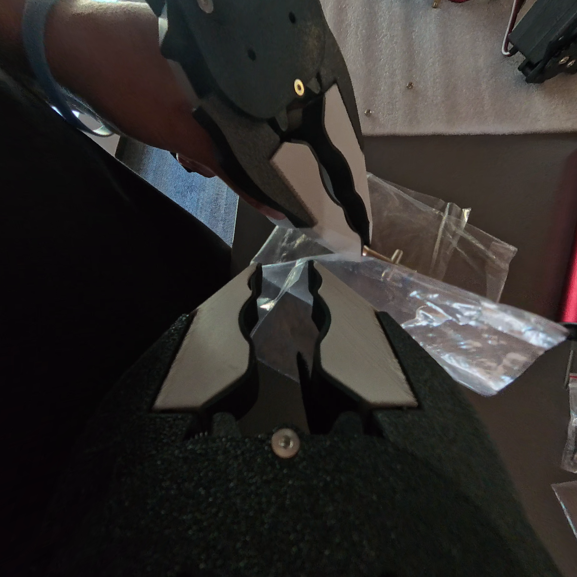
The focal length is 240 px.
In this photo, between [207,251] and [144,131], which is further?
[207,251]

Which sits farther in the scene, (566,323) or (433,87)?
(433,87)

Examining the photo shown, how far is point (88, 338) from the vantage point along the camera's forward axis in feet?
0.46

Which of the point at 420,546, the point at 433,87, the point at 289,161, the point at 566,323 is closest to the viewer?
the point at 420,546

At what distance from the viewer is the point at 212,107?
0.297ft

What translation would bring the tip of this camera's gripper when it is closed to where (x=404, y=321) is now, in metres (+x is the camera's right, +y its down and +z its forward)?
(0.083, 0.039, 0.020)

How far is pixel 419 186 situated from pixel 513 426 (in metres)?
0.18

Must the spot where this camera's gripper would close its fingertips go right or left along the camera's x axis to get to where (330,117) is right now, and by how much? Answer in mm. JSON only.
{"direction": "right", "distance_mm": 23}

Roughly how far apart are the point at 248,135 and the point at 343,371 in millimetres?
99

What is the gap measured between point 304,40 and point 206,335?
13.4 centimetres

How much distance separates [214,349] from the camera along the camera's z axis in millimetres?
78

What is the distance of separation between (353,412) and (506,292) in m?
0.18

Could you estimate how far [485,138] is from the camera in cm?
20.1

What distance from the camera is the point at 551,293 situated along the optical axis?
0.17 meters

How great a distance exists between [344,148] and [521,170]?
0.16 meters

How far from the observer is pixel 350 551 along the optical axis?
0.04m

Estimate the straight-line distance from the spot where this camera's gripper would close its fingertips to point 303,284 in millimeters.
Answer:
35

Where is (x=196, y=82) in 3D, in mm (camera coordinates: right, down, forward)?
(-35, -78, 92)

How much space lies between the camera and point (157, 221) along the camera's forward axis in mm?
194

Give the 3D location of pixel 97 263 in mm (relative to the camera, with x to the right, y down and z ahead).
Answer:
(-114, -15, 144)

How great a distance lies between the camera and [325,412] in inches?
6.30

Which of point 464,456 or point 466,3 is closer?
point 464,456

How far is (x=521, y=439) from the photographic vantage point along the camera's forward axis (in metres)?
0.15

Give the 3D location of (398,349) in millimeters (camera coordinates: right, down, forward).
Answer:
(35, 20, 78)

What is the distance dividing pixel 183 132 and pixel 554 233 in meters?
0.26

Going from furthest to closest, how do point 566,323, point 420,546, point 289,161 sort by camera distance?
point 566,323 → point 289,161 → point 420,546

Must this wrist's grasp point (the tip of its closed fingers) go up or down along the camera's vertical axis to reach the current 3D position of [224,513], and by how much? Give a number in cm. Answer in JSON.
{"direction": "down", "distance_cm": 5.4}
